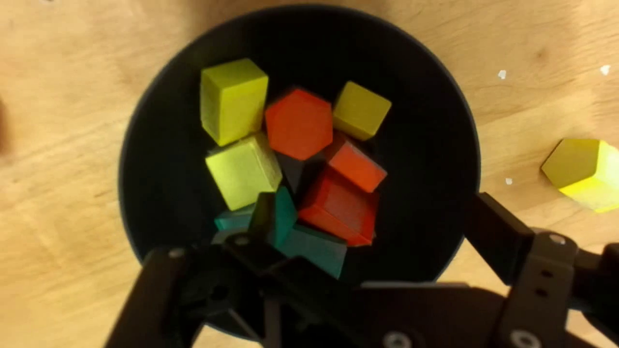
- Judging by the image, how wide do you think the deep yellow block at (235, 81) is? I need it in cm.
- Just about 3.2cm.
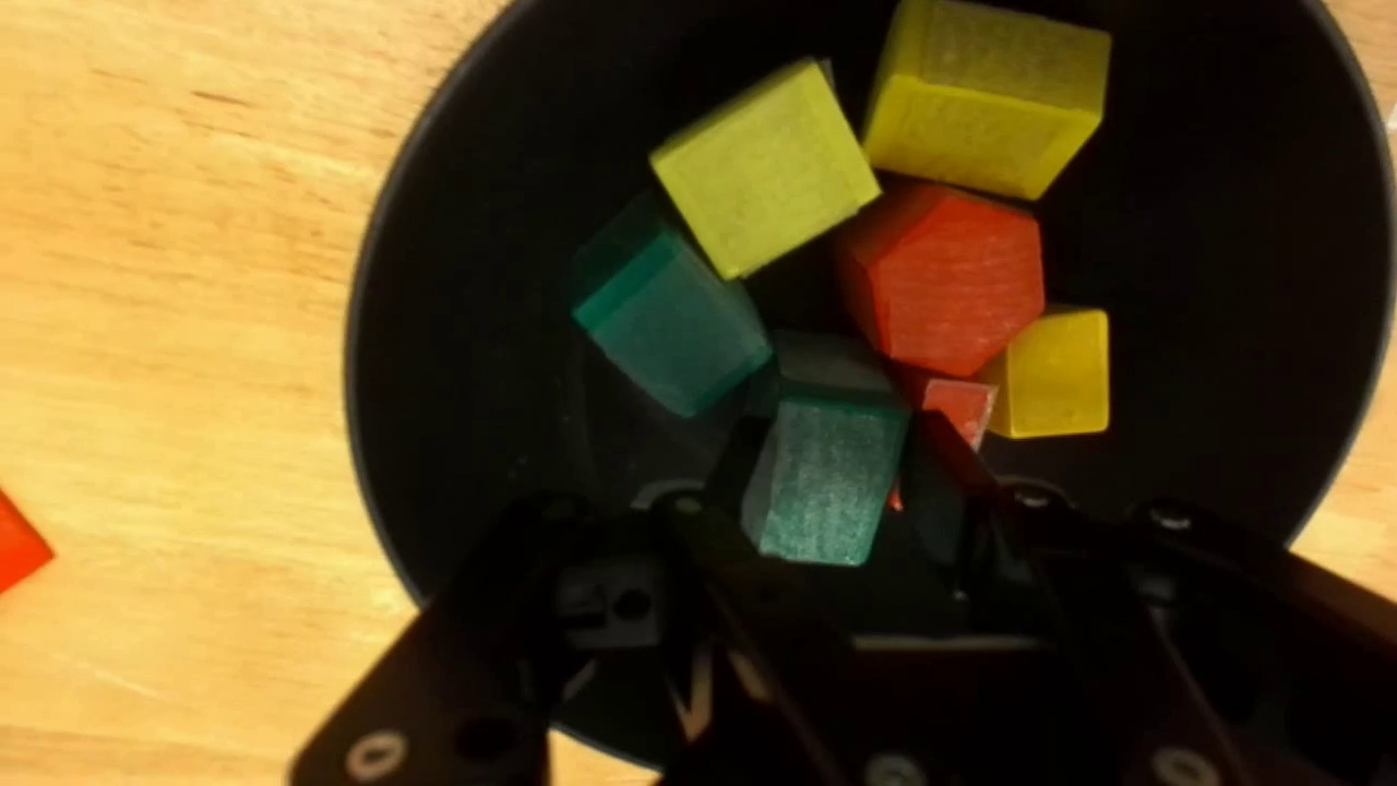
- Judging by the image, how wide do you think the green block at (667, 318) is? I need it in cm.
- Just about 2.5cm.
